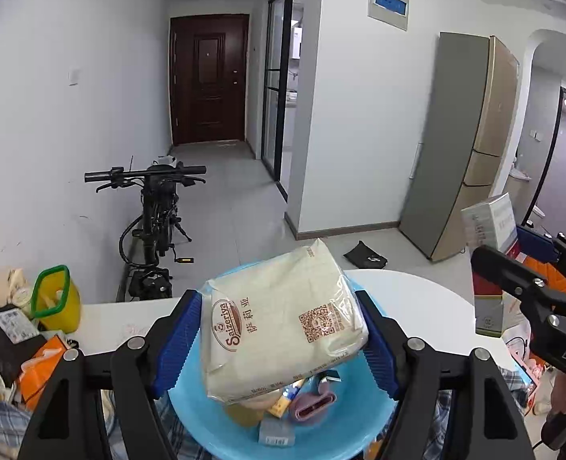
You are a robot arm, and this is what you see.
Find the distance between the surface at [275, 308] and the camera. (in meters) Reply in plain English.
The surface at [275, 308] appears at a camera distance of 0.099 meters.
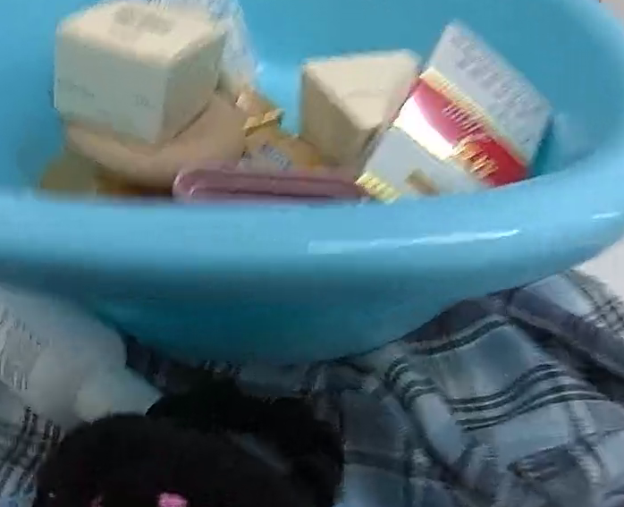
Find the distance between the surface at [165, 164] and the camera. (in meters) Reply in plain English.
The surface at [165, 164] appears at a camera distance of 0.216 meters.
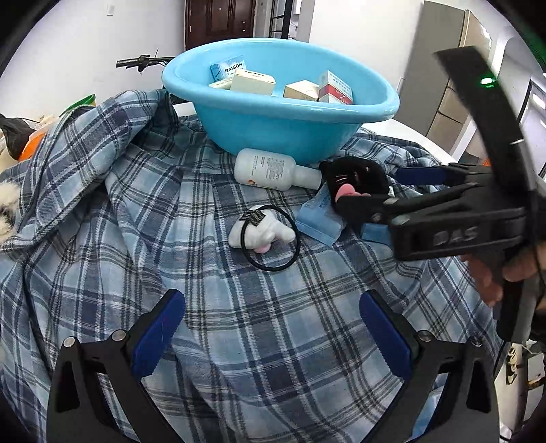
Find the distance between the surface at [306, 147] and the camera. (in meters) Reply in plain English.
The surface at [306, 147] appears at a camera distance of 0.210 meters.
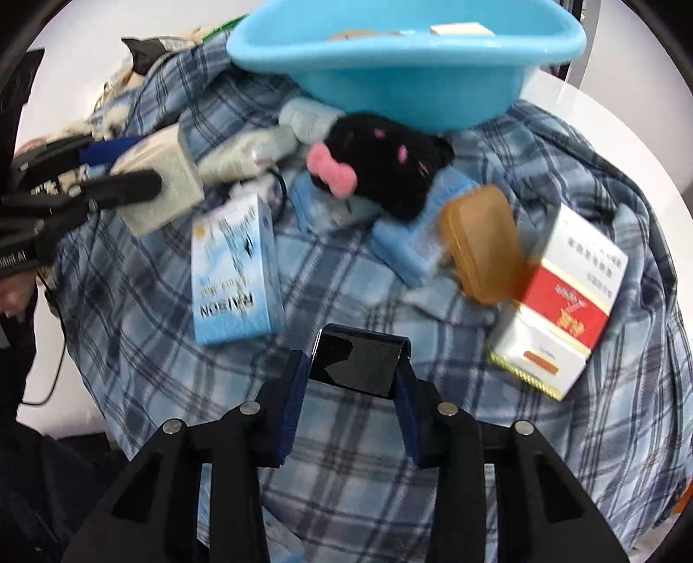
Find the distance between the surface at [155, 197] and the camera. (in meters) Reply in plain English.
The surface at [155, 197] appears at a camera distance of 0.109 meters.
